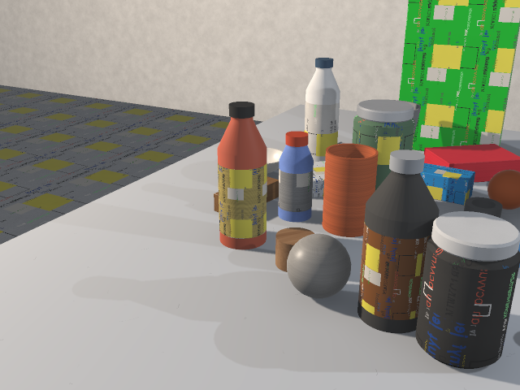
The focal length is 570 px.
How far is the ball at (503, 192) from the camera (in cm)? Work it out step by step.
True size ≈ 5.3 cm
Opposite edges: (503, 170), (503, 208)
Apparent size = 208 - 170 = 38 px
Depth = focal length · true size / apparent size = 570 · 5.3 / 38 = 79.5 cm
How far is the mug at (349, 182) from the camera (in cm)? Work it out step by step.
True size ≈ 12.2 cm
Opposite edges: (345, 236), (352, 144)
Apparent size = √((352 - 345)² + (236 - 144)²) = 92 px
Depth = focal length · true size / apparent size = 570 · 12.2 / 92 = 75.6 cm
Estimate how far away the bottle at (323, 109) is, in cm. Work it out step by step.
True size ≈ 5.6 cm
Opposite edges: (306, 109), (339, 110)
Apparent size = √((339 - 306)² + (110 - 109)²) = 33 px
Depth = focal length · true size / apparent size = 570 · 5.6 / 33 = 96.7 cm
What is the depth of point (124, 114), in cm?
386.3
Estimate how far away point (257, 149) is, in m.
0.660
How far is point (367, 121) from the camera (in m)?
0.744
